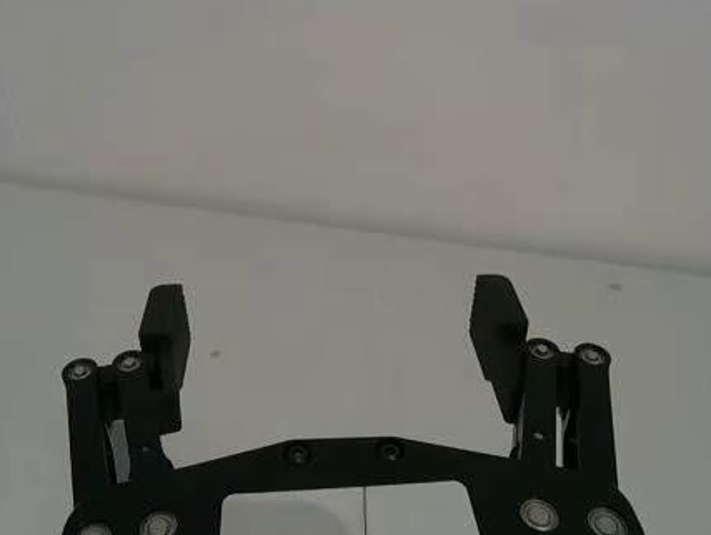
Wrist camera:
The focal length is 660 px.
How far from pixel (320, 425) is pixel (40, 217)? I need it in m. 0.279 m or so.
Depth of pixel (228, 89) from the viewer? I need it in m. It's about 0.455 m away.
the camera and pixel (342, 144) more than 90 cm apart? no
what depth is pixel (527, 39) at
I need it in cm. Estimated at 41.6 cm.
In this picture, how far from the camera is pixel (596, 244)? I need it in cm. Pixel (596, 244) sits about 49.9 cm away.
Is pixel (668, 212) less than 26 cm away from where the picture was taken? no
